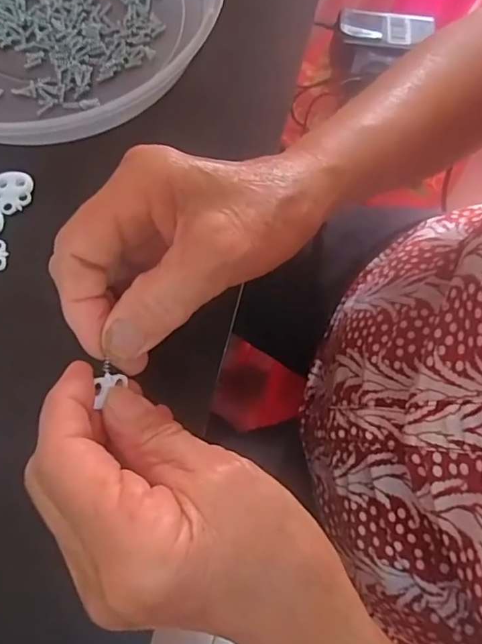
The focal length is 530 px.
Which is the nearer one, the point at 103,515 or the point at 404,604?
the point at 103,515

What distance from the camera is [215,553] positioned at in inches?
6.30

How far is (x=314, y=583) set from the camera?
175mm

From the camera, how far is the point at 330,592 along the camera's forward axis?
0.584ft

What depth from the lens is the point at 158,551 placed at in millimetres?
151

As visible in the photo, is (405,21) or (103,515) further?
(405,21)

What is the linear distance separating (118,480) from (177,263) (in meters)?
0.077

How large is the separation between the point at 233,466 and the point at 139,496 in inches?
1.33

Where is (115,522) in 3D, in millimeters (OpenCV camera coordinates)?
(-36, 57, 153)

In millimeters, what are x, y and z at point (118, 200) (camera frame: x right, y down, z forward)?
(-45, -45, 192)

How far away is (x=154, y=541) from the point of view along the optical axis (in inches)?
5.97

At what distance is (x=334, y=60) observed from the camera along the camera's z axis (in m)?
0.720

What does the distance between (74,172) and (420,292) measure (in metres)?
0.226

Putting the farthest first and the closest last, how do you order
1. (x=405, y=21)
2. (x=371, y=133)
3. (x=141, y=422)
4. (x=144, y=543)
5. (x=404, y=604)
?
(x=405, y=21) → (x=404, y=604) → (x=371, y=133) → (x=141, y=422) → (x=144, y=543)

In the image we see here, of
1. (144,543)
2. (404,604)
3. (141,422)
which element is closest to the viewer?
(144,543)

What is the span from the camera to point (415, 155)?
27.4 cm

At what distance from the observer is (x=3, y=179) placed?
1.002ft

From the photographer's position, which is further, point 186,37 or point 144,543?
point 186,37

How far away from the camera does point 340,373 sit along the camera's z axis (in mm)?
374

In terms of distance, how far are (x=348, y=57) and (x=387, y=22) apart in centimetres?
6.3

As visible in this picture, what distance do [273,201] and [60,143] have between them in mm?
173

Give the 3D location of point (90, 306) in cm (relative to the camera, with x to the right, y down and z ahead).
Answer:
(-5.9, -0.6, 20.5)

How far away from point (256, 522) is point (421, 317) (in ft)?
0.649
